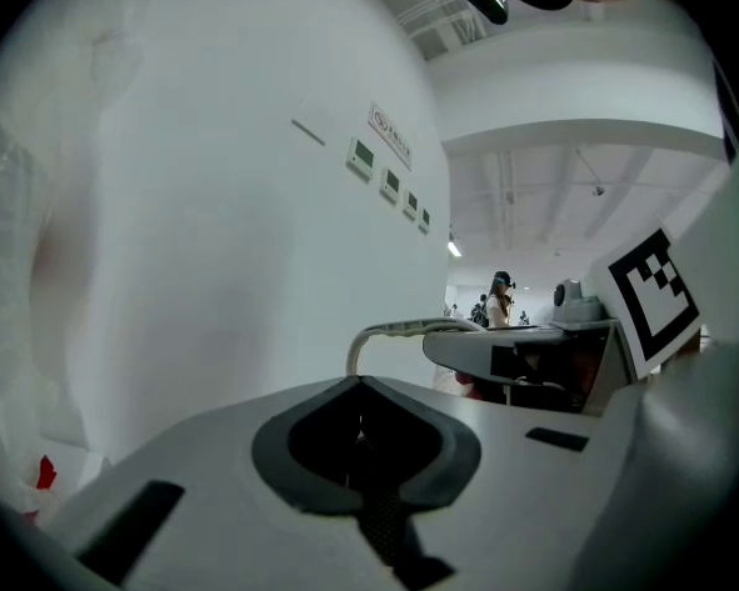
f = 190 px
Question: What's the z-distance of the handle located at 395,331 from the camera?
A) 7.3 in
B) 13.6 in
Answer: A

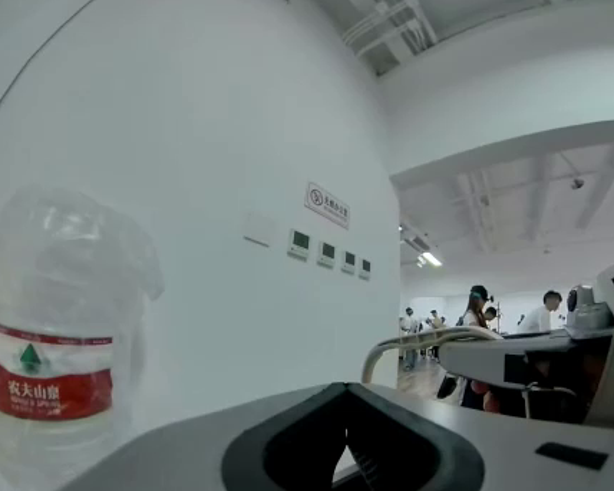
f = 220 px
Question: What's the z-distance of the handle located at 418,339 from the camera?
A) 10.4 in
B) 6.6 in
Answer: B

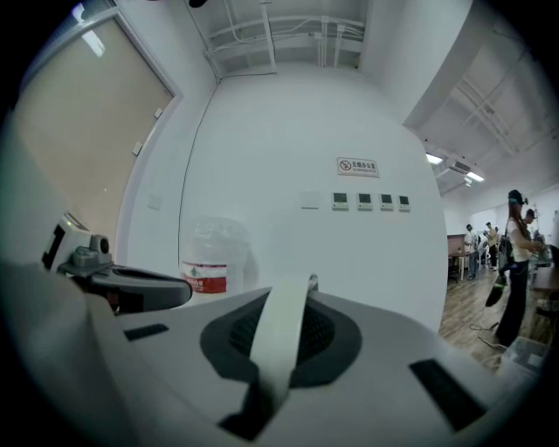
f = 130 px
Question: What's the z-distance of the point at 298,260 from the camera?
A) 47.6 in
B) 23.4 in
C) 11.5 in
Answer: B

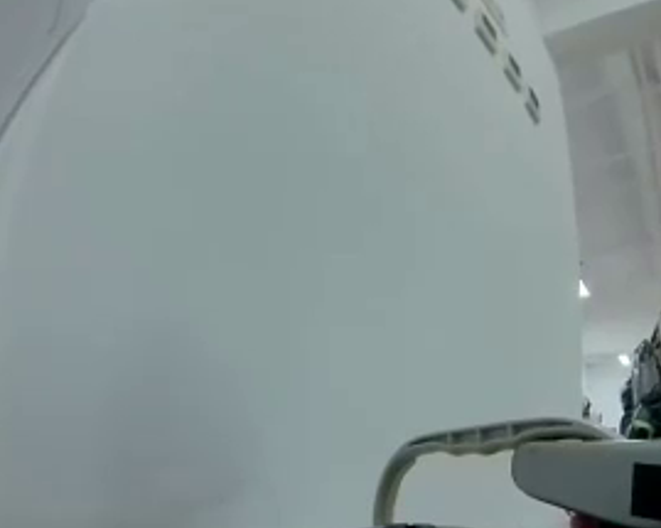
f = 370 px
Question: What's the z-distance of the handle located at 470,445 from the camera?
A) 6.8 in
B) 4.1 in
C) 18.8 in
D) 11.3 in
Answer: A

